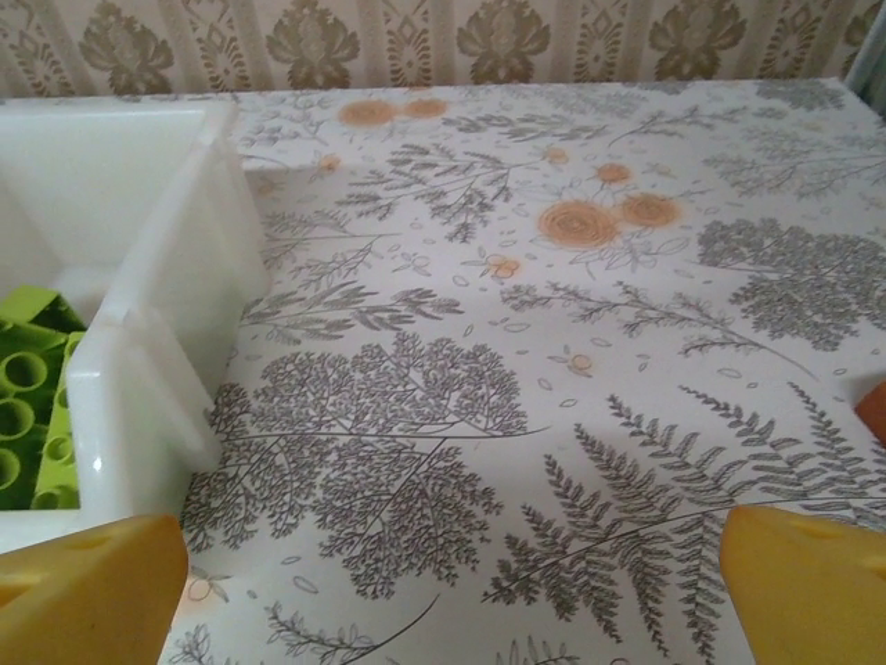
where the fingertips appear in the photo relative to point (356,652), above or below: Above.
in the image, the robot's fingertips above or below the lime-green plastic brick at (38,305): Below.
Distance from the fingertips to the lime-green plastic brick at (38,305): 19.0 cm.
